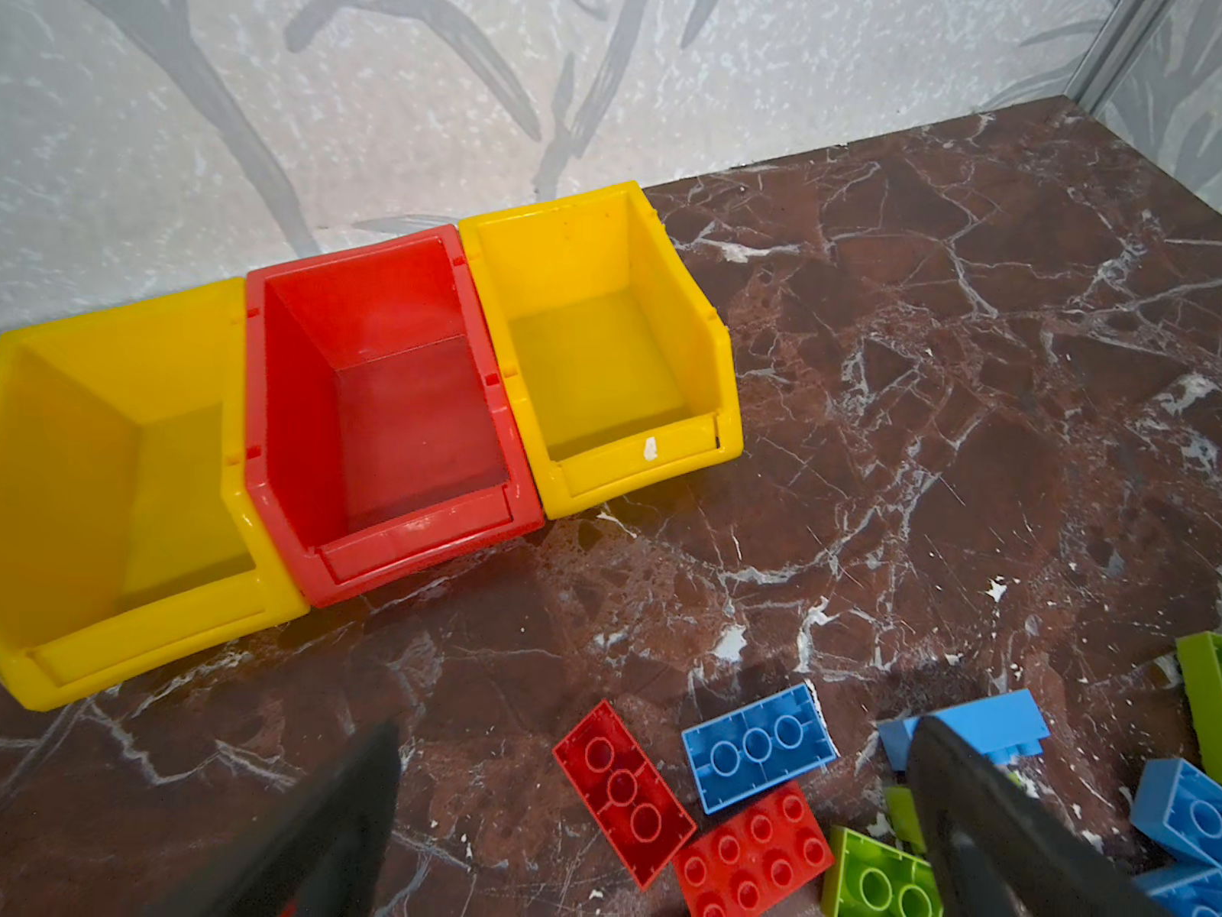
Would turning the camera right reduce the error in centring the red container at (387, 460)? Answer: no
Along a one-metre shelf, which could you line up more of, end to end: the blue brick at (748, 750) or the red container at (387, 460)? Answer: the blue brick
